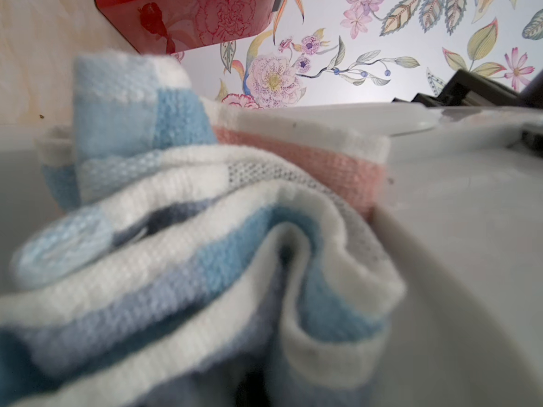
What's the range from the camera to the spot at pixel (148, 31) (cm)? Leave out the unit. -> 34
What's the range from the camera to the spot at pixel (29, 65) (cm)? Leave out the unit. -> 16
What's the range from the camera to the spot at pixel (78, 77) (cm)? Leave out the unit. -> 5
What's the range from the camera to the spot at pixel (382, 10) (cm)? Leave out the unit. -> 70
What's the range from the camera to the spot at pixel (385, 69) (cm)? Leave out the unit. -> 72
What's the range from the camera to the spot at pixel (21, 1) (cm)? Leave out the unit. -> 16
